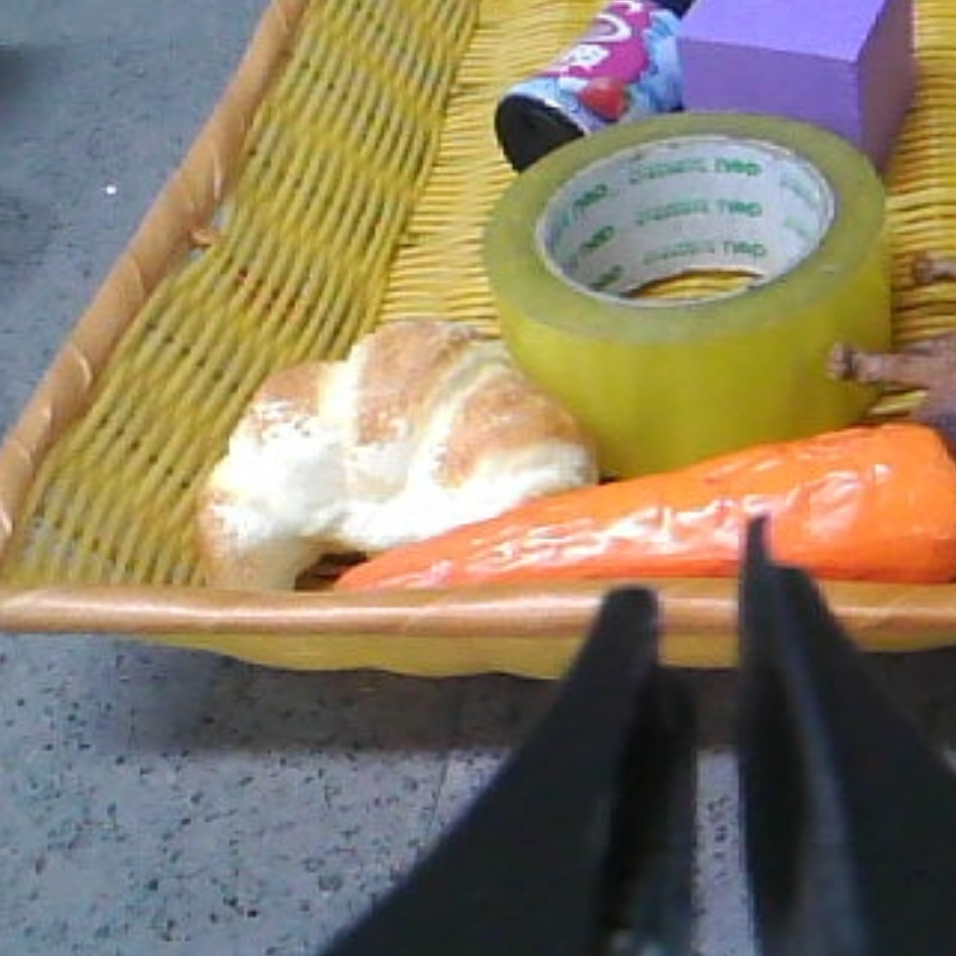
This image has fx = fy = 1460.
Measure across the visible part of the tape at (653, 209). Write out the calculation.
Real size ≈ 10.1 cm
Opposite edges: (500, 330), (883, 239)
Size in pixels = √((883 - 500)² + (330 - 239)²) = 394 px
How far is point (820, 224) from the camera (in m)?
0.41
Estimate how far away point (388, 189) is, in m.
0.50
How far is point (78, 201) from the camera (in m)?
0.55
